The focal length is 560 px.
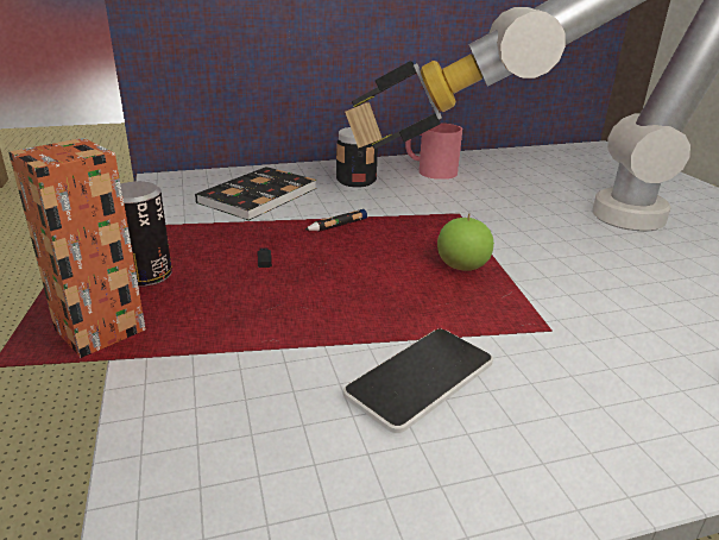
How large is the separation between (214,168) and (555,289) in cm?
73.4

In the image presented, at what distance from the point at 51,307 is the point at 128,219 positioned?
13.1 centimetres

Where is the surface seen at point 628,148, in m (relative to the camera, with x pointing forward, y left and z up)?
(0.873, -0.411, 0.187)

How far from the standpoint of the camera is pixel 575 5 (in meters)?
0.76

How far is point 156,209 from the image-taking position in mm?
679

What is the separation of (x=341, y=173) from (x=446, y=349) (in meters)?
0.53

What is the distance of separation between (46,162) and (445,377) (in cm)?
42.7

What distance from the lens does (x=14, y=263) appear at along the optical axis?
2.53 meters

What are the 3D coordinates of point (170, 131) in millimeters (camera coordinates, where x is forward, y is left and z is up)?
(1098, 376, 275)

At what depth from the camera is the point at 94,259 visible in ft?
1.82

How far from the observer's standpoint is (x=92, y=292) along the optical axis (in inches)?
22.30

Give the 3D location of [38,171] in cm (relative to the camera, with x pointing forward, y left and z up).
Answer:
(48.7, 28.4, 8.7)

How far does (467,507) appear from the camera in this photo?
44.7cm

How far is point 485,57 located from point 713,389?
0.50 metres

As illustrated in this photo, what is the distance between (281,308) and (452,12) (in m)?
0.80

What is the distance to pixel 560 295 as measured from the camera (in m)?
0.73

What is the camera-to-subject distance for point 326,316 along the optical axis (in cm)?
66.8

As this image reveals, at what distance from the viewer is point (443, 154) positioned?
108.1 cm
